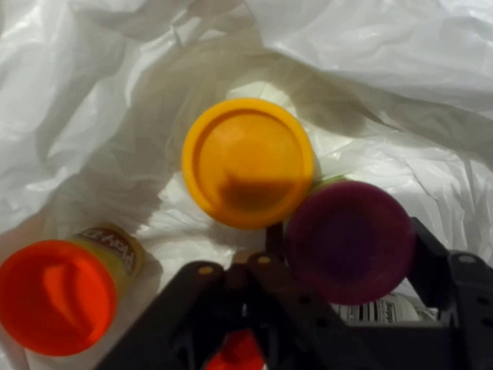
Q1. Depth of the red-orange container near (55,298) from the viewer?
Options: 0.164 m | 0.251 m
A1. 0.164 m

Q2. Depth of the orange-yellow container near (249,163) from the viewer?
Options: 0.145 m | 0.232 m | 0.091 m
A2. 0.145 m

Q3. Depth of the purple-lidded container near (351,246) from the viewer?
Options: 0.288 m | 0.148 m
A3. 0.148 m

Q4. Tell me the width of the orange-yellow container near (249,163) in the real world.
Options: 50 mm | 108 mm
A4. 50 mm

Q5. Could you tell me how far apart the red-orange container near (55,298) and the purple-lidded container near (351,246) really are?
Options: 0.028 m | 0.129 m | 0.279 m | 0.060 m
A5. 0.129 m

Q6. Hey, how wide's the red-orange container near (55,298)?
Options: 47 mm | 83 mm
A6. 47 mm

